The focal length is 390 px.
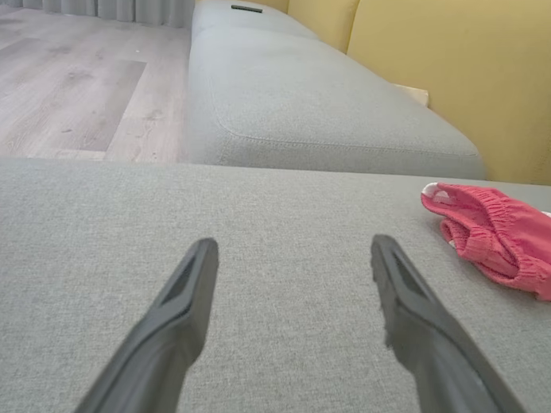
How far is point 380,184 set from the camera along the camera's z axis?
45.5 cm

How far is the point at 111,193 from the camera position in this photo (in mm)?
355

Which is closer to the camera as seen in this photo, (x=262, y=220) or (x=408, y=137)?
(x=262, y=220)

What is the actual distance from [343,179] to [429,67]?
0.773 m

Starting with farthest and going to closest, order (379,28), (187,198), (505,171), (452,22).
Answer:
(379,28)
(452,22)
(505,171)
(187,198)

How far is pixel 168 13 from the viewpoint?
348.5 centimetres

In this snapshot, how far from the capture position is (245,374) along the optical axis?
21.1 cm

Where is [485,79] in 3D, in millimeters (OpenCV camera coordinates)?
(465, -284, 841)

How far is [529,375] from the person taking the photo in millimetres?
233

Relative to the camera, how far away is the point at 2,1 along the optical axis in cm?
320.4

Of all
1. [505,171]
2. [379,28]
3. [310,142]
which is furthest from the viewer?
[379,28]

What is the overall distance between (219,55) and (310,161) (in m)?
0.560

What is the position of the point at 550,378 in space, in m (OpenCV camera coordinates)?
(0.176, 0.110, 0.233)

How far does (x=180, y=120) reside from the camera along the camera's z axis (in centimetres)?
158.7

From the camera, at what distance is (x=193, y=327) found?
81 mm

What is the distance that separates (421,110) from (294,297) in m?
0.757

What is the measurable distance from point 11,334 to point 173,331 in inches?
7.55

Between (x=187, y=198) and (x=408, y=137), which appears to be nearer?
(x=187, y=198)

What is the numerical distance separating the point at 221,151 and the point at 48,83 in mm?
1465

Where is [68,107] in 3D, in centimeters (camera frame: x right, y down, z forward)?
(-79.4, -38.1, 152.1)

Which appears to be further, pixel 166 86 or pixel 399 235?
pixel 166 86

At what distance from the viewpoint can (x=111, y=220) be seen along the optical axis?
31.4 centimetres

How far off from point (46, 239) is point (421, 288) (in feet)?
0.928
